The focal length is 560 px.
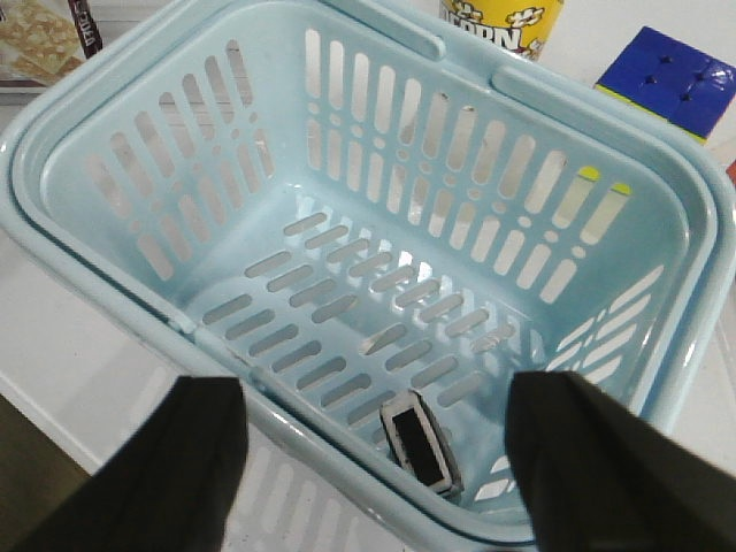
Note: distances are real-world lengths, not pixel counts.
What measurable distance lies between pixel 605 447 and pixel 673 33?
64.9cm

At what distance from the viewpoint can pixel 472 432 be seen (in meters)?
0.387

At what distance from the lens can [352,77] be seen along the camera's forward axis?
0.364 meters

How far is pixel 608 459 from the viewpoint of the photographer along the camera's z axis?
0.283 feet

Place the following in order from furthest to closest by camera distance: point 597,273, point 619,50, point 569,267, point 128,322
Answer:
point 619,50 > point 569,267 > point 597,273 > point 128,322

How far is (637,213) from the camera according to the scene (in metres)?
0.306

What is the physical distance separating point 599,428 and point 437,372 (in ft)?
1.048

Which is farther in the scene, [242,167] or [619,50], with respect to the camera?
[619,50]

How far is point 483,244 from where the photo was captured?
1.343ft

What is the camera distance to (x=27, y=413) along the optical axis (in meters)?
0.394

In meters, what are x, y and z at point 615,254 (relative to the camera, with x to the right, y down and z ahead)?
(0.146, -0.005, 0.331)

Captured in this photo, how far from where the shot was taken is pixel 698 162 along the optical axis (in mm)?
275

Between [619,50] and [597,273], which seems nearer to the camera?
[597,273]

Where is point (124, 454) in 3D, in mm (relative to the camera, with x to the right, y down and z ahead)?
(-37, 29, 87)

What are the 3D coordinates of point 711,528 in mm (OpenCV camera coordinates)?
(40, 31, 65)

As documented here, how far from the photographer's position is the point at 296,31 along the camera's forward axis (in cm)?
36.0

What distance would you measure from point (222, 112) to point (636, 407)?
0.297 m

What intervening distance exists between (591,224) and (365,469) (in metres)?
0.211

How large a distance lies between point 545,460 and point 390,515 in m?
0.123

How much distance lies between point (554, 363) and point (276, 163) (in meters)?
0.256

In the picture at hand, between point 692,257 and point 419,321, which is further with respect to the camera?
point 419,321

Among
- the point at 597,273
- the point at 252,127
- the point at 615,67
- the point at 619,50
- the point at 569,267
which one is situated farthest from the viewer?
the point at 619,50

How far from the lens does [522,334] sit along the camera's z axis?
42.3cm
